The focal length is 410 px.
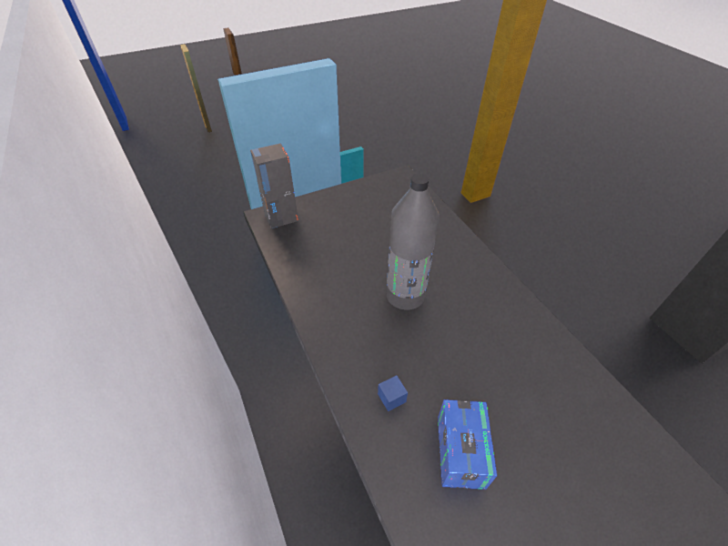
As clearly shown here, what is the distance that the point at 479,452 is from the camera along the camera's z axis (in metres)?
0.632

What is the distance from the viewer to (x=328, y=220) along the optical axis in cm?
109.9

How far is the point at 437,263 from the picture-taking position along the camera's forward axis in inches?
39.24

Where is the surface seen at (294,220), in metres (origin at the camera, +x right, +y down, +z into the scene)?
(-0.183, -0.138, 1.090)

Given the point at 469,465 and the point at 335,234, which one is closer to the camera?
the point at 469,465

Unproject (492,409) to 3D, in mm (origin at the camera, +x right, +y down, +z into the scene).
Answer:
(235, 248, 755)

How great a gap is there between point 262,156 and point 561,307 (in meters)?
1.669

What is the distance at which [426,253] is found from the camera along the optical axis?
30.83 inches

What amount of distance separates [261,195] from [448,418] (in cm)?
69.1

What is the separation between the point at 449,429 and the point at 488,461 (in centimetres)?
7.0

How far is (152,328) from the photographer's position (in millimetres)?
571

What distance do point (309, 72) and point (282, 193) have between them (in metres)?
1.033

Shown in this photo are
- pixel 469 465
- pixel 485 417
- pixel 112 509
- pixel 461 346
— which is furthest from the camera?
pixel 461 346

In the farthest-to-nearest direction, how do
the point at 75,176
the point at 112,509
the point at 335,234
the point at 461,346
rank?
the point at 335,234 → the point at 461,346 → the point at 75,176 → the point at 112,509

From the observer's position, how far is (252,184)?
2048 mm

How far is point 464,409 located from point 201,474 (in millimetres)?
404

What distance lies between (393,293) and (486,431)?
0.335m

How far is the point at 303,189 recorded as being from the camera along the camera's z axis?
2.209 meters

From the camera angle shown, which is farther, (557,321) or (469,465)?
(557,321)

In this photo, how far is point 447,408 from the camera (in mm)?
679

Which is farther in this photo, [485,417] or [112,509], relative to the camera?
[485,417]

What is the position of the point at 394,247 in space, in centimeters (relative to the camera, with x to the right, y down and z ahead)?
(5.8, -4.9, 78.8)

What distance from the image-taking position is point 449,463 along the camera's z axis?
2.038ft
